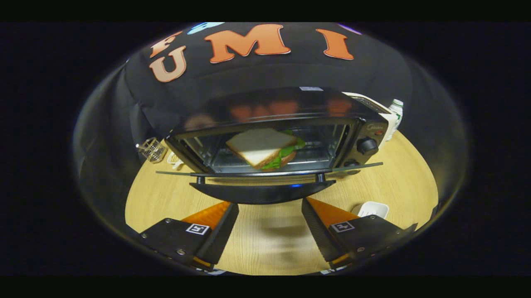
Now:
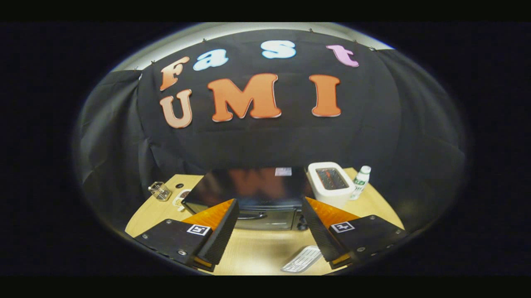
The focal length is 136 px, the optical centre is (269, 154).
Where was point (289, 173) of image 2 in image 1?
[319, 89]
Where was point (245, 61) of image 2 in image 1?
out of view
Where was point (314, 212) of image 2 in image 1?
on the gripper
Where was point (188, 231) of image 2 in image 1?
on the gripper
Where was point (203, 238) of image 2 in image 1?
on the gripper
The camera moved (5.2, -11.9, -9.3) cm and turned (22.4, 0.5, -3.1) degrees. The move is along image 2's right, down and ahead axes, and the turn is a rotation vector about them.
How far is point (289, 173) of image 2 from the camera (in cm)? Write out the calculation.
In image 1: (319, 89)
Lens distortion: too large to triangulate
Depth ≈ 41.7 cm
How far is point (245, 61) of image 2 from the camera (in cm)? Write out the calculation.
In image 1: out of view, so can't triangulate
Depth ≈ 44.7 cm
